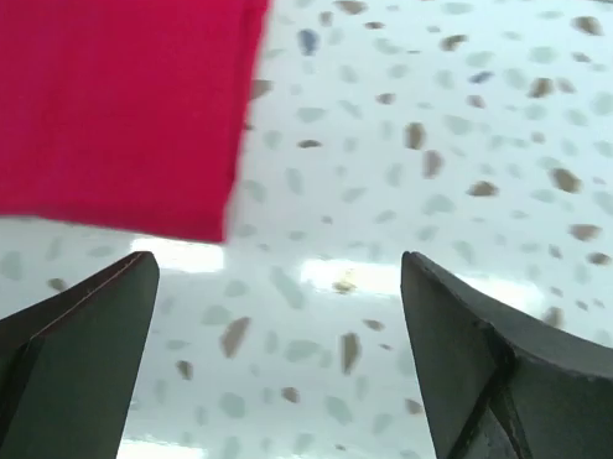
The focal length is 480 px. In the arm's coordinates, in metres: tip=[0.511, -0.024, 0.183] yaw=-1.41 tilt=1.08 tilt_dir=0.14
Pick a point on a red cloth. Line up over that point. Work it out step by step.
Red cloth: pixel (77, 46)
Where the gripper would land: (278, 282)
Gap right in the picture ~ -0.141 m
Gap up in the picture ~ 0.160 m
Picture right, in the arm's axes = (cos(yaw), sin(yaw)) = (cos(-1.41), sin(-1.41)) = (0.160, -0.987)
Picture up, in the arm's axes = (-sin(yaw), cos(yaw)) = (0.987, 0.160)
Move = gap right * picture right + gap up * picture up = -0.141 * (0.160, -0.987) + 0.160 * (0.987, 0.160) = (0.135, 0.165) m
Goal = tip + move = (0.511, -0.024) + (0.135, 0.165) = (0.646, 0.141) m
Distance to move = sqrt(0.135**2 + 0.165**2) = 0.213 m
Lined up to begin with (within 0.02 m)? 0.213 >= 0.02, so no
